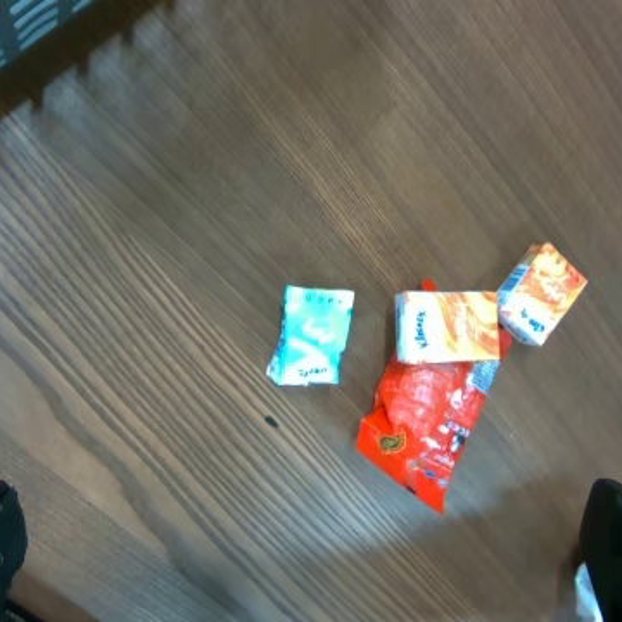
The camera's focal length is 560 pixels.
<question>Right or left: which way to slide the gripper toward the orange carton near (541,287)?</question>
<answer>right</answer>
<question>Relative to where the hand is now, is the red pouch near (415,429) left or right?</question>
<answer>right</answer>
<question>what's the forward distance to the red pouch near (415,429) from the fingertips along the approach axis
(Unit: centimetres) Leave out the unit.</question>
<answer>27.8</answer>
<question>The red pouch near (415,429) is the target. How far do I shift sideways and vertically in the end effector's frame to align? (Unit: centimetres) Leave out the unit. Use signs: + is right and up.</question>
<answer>(8.6, -19.9)</answer>
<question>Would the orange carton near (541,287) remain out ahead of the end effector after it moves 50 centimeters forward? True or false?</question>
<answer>False.</answer>
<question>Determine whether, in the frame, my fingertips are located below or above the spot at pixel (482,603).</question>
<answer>Above.</answer>
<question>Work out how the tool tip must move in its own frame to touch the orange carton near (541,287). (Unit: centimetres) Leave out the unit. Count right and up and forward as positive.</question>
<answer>(19.9, -11.5, 35.8)</answer>
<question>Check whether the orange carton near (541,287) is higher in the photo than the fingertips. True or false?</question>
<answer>True.</answer>
